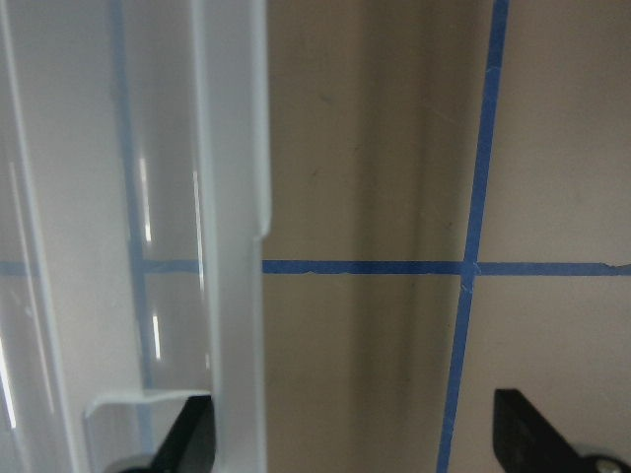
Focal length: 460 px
[request] is the point at (358, 36) behind the point at (83, 377) depth-wise
[reply] nope
[request] Is the point at (446, 244) less than 0.5 m away from where the picture was taken?
[reply] yep
[request] Distance from camera: which is greater, the point at (390, 102) or the point at (87, 448)?
[reply] point at (87, 448)
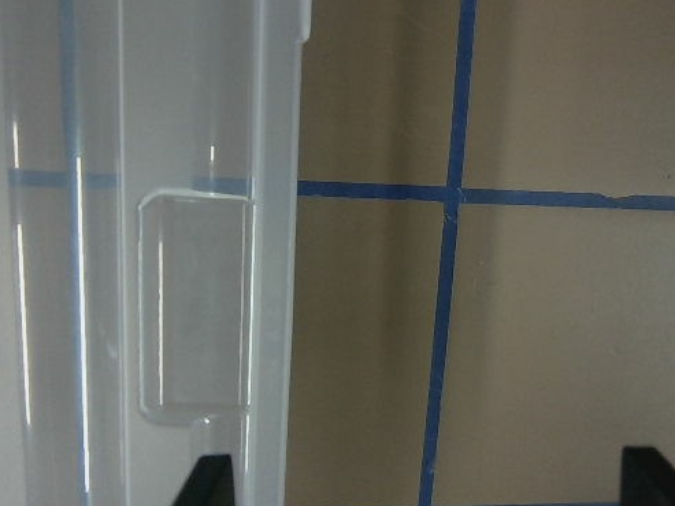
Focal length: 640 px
[request] Is the point at (471, 473) less than 0.3 m away from where the picture was taken?
[reply] nope
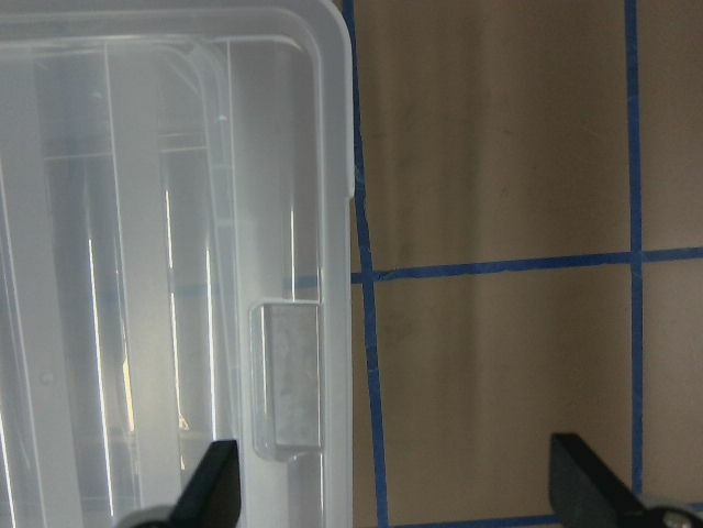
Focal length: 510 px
[request] Is the point at (457, 318) less than 0.22 m away from where the picture was taken?
[reply] nope
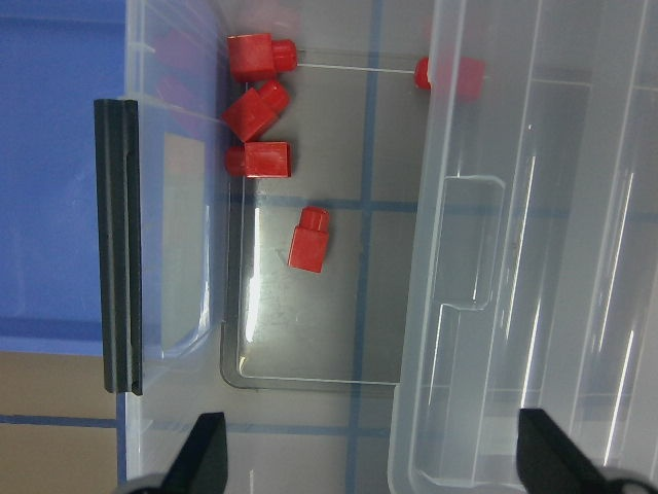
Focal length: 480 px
[request] Is the point at (392, 373) less than 0.3 m away from where the picture was taken?
[reply] nope
